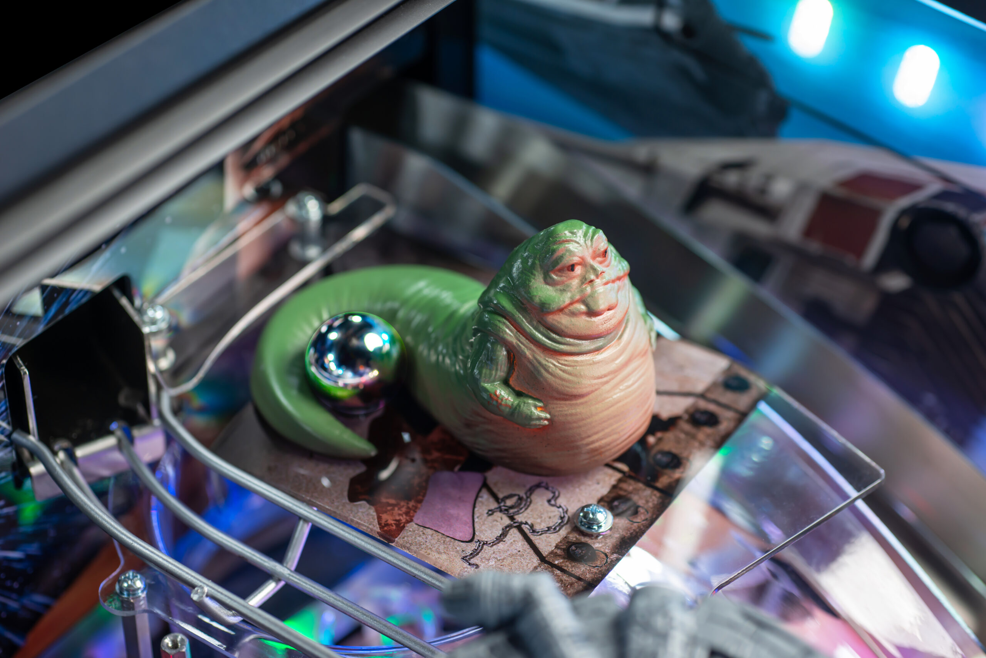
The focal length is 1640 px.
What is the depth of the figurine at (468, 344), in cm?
42.6
